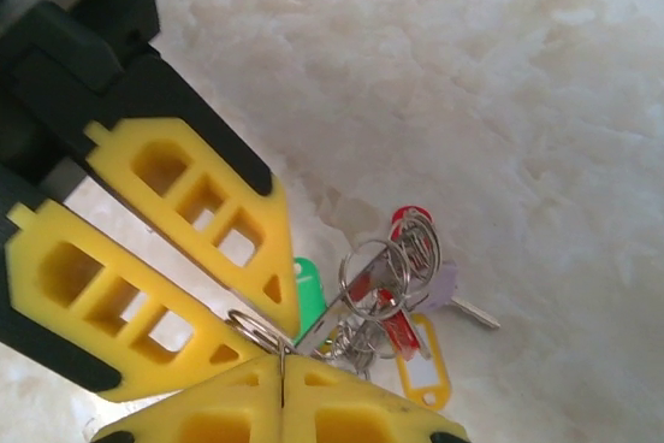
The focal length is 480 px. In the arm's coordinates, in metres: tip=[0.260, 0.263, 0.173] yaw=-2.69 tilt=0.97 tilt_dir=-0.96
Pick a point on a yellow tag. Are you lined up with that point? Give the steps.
Yellow tag: at (422, 371)
Spot straight below the gripper: (355, 428)
Error right in the picture: about 0.035 m
Error up in the picture: about 0.025 m
Picture right, in the arm's axes = (cos(yaw), sin(yaw)) = (cos(-2.69), sin(-2.69)) = (-0.900, -0.436)
Picture up, in the arm's axes = (-sin(yaw), cos(yaw)) = (0.436, -0.900)
Move = error right * picture right + error up * picture up = 0.035 * (-0.900, -0.436) + 0.025 * (0.436, -0.900) = (-0.021, -0.038) m
Target = tip + move = (0.260, 0.263) + (-0.021, -0.038) = (0.239, 0.225) m
Distance to move = sqrt((-0.021)^2 + (-0.038)^2) = 0.043 m
Lined up (within 0.02 m)? 0.043 >= 0.02, so no
